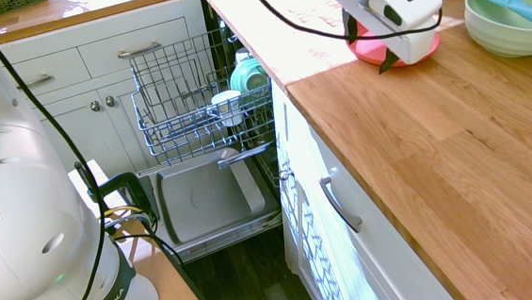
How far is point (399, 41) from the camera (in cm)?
54.4
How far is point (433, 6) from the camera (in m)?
0.485
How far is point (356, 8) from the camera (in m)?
0.599
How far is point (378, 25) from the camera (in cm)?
57.0
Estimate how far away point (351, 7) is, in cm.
60.8
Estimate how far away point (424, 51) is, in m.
0.538
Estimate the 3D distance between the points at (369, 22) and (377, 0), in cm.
8.7
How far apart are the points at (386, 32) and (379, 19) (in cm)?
2.3
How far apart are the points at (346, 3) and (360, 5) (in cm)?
3.6
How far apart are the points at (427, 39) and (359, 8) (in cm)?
12.1
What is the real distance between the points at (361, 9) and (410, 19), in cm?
12.0
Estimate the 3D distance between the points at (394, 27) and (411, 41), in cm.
4.0
